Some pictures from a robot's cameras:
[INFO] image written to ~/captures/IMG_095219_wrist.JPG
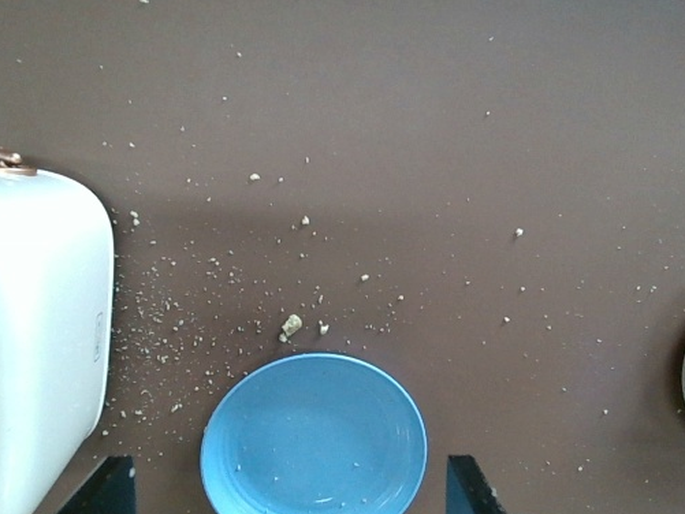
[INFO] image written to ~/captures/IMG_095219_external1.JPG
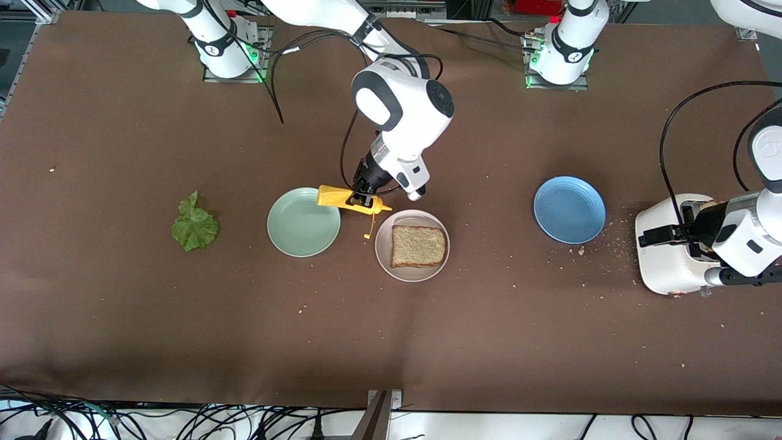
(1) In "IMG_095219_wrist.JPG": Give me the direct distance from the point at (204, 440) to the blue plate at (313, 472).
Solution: approx. 10.8 cm
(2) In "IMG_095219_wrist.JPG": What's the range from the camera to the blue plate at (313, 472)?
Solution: approx. 47.8 cm
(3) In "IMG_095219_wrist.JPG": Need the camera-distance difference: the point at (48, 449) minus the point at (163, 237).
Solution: approx. -10.7 cm
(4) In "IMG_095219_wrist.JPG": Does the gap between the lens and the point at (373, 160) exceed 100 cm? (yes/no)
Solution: no
